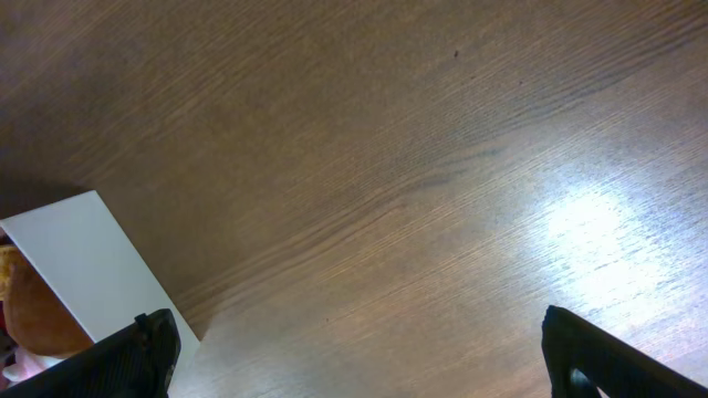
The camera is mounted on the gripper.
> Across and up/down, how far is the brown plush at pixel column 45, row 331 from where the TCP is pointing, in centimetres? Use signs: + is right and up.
-26.2, -15.9
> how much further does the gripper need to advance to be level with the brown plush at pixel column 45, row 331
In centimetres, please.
15.6
